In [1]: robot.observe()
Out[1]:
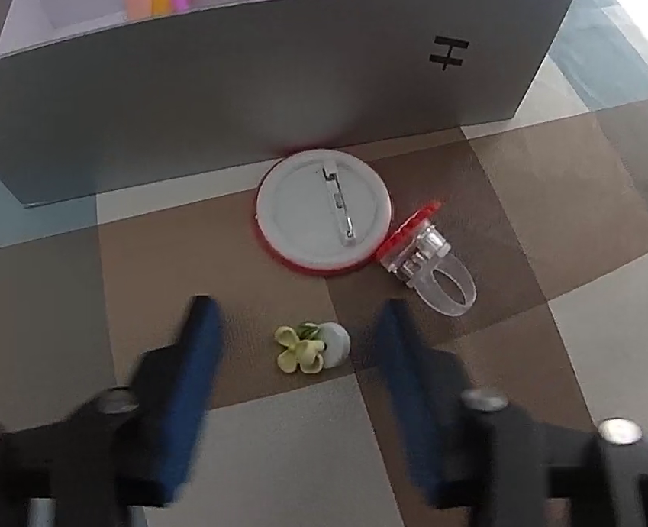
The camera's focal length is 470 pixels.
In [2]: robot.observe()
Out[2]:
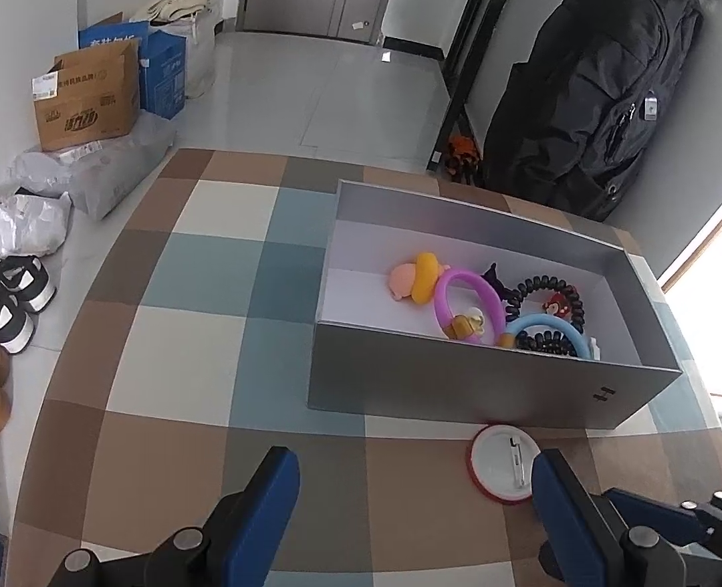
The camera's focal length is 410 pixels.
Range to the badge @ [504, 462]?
about 178 mm
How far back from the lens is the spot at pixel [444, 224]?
about 224 mm
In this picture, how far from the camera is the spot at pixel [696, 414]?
about 219 mm
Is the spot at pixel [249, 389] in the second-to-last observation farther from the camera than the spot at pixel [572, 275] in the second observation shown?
no
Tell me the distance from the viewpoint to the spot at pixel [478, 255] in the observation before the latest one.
about 140 mm
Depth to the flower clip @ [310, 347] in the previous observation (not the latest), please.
about 118 mm
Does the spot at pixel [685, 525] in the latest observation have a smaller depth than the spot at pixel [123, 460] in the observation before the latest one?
no
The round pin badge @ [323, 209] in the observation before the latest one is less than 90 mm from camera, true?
no
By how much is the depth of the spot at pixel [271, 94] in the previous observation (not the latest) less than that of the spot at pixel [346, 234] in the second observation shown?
112 mm
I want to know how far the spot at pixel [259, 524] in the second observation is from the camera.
about 80 mm
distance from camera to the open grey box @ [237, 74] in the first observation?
about 109 mm
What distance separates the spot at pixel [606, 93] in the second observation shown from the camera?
about 395 mm
